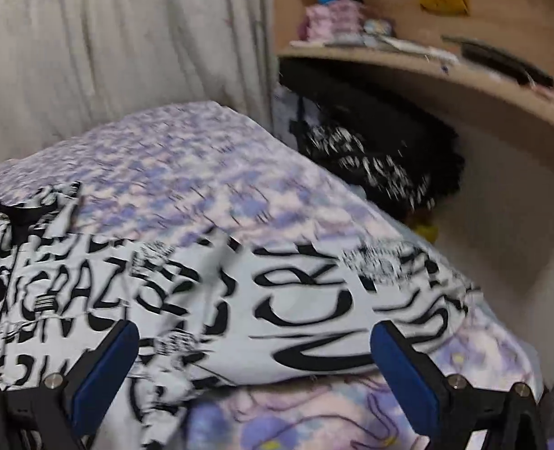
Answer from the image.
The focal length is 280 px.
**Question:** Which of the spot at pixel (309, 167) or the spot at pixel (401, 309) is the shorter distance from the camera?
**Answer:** spot at pixel (401, 309)

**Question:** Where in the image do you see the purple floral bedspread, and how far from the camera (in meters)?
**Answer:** (299, 449), 0.16 meters

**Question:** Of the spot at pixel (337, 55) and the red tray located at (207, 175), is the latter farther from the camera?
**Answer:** No red tray visible.

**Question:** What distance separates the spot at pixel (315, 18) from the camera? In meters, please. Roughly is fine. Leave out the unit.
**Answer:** 0.94

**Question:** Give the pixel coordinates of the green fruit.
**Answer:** Not in this picture.

